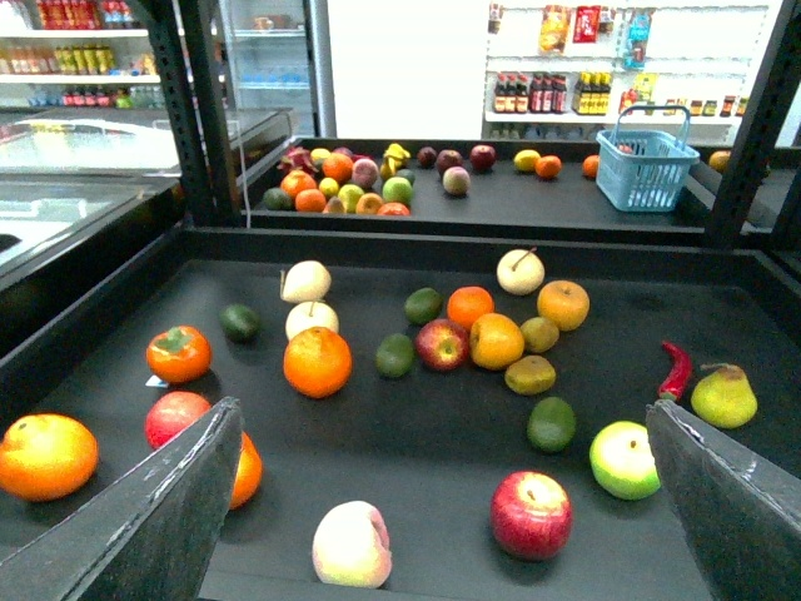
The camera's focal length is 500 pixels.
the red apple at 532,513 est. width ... 8 centimetres
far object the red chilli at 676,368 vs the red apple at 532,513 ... the red chilli
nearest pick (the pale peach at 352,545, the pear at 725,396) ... the pale peach
